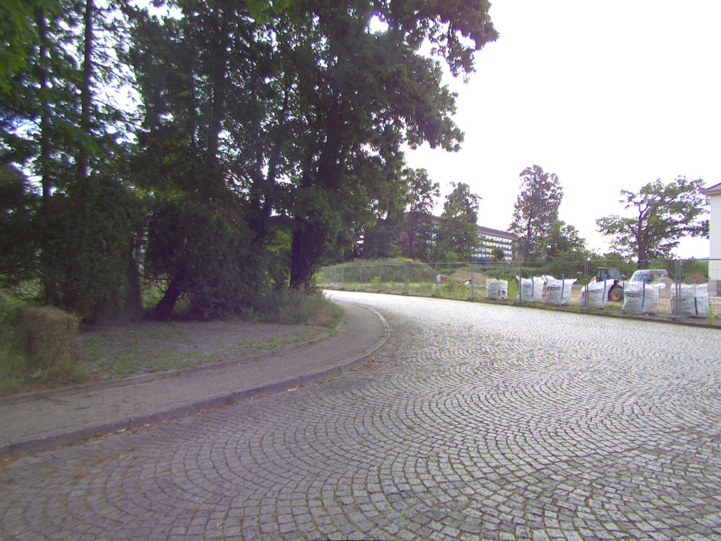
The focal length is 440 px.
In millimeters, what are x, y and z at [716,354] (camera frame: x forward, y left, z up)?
(8393, -6704, -1520)

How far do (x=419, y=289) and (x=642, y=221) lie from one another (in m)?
62.5

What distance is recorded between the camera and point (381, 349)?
9296mm

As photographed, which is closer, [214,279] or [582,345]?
[582,345]

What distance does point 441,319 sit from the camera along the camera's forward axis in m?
14.0

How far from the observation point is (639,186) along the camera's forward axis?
78595 millimetres

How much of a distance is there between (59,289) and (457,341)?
28.3 feet

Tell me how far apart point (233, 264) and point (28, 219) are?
16.4ft

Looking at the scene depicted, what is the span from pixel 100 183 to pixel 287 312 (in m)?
5.72

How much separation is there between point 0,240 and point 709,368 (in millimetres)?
12796

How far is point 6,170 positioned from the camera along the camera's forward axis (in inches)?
359

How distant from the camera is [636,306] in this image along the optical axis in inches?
659

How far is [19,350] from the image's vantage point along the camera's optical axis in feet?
20.7

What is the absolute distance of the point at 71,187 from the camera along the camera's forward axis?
8.62 meters

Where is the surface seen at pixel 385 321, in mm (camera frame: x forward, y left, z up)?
(13631, -751, -1500)

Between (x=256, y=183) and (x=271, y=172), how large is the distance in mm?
6449

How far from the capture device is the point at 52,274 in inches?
344

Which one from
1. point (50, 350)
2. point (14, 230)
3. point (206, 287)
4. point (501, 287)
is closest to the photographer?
point (50, 350)

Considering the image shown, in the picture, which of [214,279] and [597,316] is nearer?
[214,279]

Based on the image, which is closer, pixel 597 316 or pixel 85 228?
pixel 85 228

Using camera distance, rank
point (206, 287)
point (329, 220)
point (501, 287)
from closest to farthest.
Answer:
point (206, 287)
point (329, 220)
point (501, 287)

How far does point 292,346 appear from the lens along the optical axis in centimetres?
859

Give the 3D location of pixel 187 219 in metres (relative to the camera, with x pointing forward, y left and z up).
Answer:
(11.58, 4.53, 1.27)
